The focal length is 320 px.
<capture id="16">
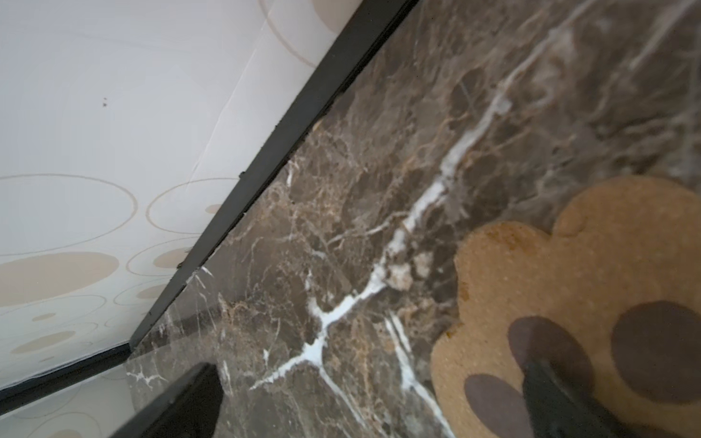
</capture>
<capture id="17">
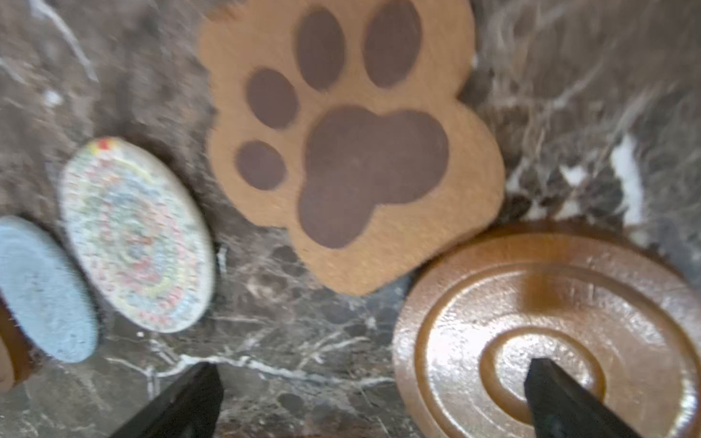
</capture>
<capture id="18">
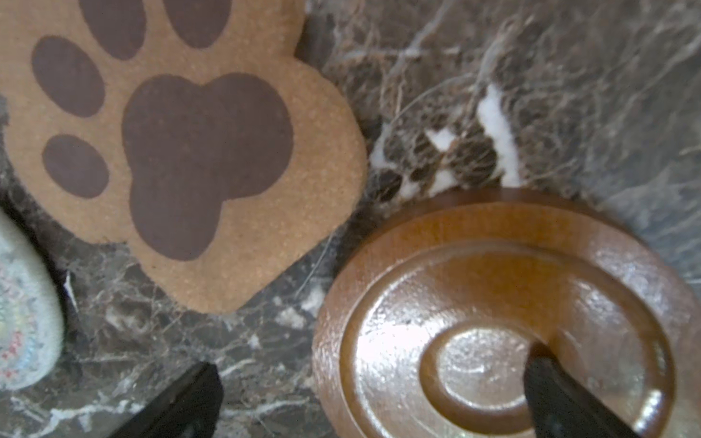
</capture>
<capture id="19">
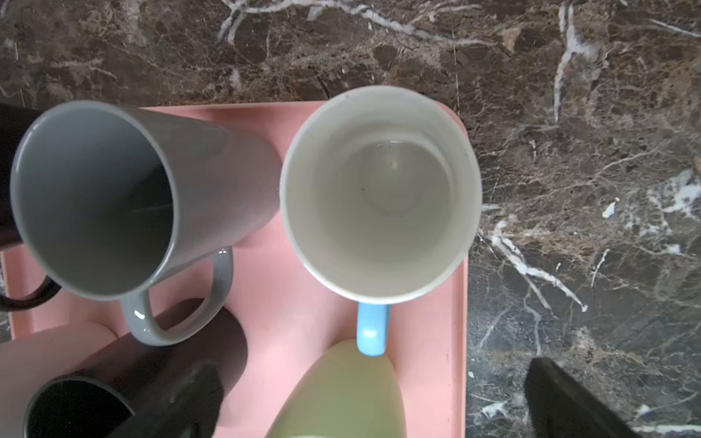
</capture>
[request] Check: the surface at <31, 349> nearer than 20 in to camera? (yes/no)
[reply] Yes
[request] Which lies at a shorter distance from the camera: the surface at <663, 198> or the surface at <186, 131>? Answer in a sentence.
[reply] In the depth comparison of the surface at <663, 198> and the surface at <186, 131>, the closer one is the surface at <186, 131>.
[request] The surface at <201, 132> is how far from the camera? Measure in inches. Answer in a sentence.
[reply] The distance between the camera and the surface at <201, 132> comes out to 6.6 in.
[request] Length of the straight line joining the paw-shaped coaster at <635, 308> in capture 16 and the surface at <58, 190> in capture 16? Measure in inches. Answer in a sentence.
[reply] A straight line from the paw-shaped coaster at <635, 308> in capture 16 to the surface at <58, 190> in capture 16 would be 11.0 in long.
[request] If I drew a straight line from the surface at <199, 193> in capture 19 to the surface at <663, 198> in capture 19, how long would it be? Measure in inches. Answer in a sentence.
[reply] The surface at <199, 193> in capture 19 and the surface at <663, 198> in capture 19 sit about 11.0 in from each other.
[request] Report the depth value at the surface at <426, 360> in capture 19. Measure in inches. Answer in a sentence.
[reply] In camera coordinates, the surface at <426, 360> in capture 19 has a depth of 9.7 in.
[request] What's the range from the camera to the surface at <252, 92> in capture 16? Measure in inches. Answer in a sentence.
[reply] The depth of the surface at <252, 92> in capture 16 is 7.3 in.
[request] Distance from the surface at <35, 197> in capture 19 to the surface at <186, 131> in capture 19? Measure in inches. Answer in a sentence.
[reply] distance from the surface at <186, 131> in capture 19 to the surface at <35, 197> in capture 19 is roughly 2.7 in
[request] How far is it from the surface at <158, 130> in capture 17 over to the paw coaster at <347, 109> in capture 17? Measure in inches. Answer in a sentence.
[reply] The surface at <158, 130> in capture 17 and the paw coaster at <347, 109> in capture 17 are 4.1 in apart.
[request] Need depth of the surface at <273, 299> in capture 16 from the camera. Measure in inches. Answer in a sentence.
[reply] The surface at <273, 299> in capture 16 has a depth from the camera of 8.4 in.
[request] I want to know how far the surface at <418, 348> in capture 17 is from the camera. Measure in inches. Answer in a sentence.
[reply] The estimated depth of the surface at <418, 348> in capture 17 from the camera is 5.2 in.
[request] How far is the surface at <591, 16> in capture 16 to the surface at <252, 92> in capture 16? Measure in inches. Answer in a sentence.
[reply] Measured point to point, the surface at <591, 16> in capture 16 and the surface at <252, 92> in capture 16 are 6.4 in apart.
